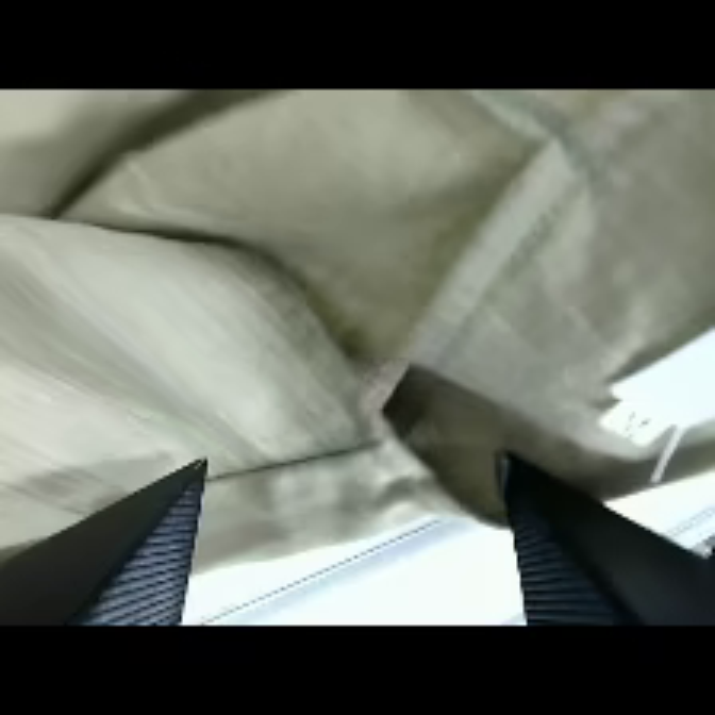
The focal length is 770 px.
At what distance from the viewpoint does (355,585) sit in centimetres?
32.7

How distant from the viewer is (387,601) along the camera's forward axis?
346 millimetres

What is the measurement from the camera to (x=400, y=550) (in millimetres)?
333

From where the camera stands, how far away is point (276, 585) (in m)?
0.300

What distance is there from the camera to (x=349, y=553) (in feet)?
1.033

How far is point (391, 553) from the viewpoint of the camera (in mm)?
330

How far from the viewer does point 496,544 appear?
0.369 meters

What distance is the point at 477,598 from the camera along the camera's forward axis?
38.5 centimetres

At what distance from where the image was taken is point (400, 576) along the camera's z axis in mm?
342
